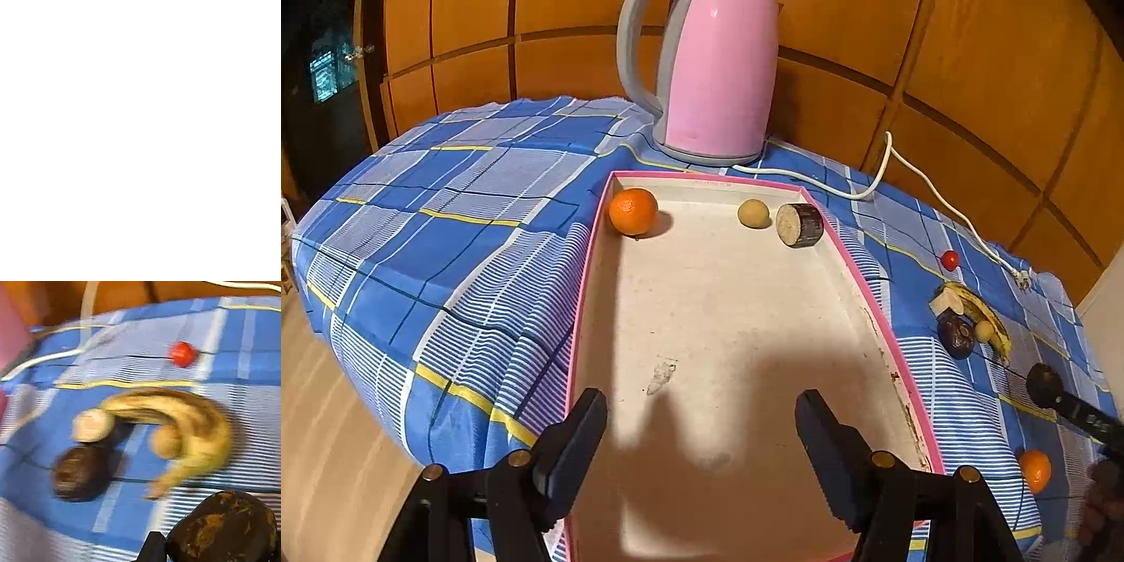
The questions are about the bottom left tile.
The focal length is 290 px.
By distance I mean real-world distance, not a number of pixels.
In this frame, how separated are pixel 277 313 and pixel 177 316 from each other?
13.5 centimetres

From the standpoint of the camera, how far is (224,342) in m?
0.29

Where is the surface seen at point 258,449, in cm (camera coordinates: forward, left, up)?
(18.2, -8.0, -1.8)

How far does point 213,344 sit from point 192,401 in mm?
118

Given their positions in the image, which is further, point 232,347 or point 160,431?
point 232,347

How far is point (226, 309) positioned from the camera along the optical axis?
345 mm

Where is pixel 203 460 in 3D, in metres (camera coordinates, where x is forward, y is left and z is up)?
(0.167, -0.037, -0.023)

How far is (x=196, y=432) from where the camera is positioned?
0.18 m

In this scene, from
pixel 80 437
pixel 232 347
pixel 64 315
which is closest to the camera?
pixel 80 437

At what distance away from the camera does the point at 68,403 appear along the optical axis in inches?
11.79

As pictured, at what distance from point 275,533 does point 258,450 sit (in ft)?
0.30

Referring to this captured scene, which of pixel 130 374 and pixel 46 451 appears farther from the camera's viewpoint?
pixel 130 374

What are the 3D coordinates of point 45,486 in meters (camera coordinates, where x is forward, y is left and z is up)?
(0.219, 0.079, -0.049)

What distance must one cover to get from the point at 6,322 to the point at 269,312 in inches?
15.23

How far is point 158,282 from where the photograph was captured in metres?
0.45

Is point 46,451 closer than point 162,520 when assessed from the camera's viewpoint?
No

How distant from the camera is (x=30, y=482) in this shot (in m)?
0.21

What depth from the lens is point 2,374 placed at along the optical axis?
0.43m

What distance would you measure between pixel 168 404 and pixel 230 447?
0.06m

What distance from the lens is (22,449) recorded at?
24.4 cm

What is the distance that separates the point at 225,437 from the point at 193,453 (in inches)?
0.90

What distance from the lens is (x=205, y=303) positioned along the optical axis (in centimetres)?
37.8

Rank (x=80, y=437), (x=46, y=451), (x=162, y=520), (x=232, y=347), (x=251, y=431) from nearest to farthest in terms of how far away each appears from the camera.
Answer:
(x=162, y=520) < (x=251, y=431) < (x=80, y=437) < (x=46, y=451) < (x=232, y=347)
